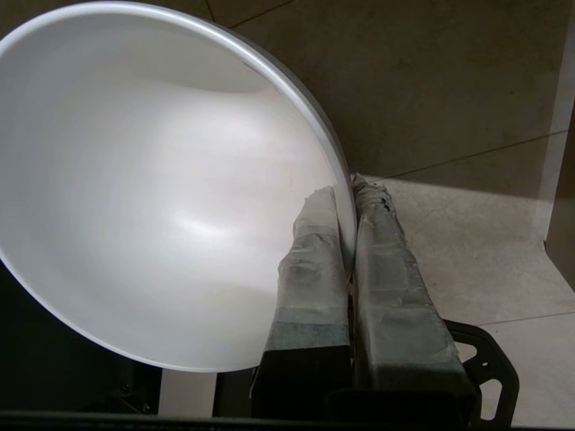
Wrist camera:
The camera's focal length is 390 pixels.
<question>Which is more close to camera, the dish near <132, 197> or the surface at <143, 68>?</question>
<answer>The nearer one is the surface at <143, 68>.</answer>
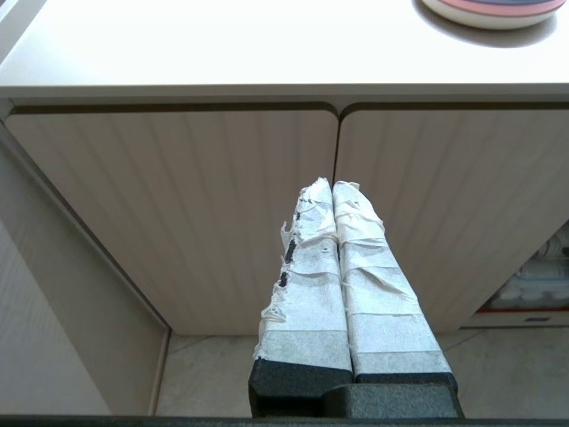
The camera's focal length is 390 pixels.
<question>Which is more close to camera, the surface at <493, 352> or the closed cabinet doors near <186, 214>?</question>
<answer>The nearer one is the closed cabinet doors near <186, 214>.</answer>
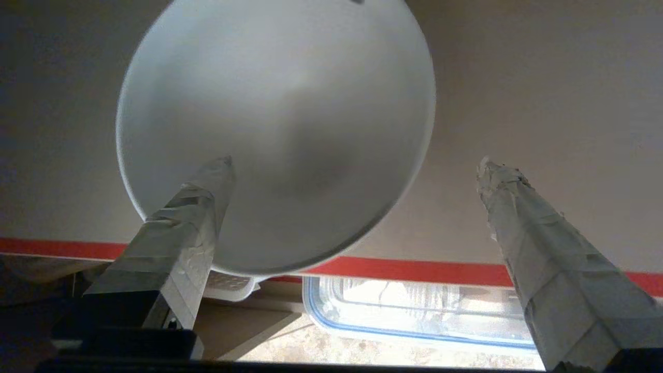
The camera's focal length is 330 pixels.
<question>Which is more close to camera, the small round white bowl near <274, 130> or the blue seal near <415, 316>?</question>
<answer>The nearer one is the small round white bowl.</answer>
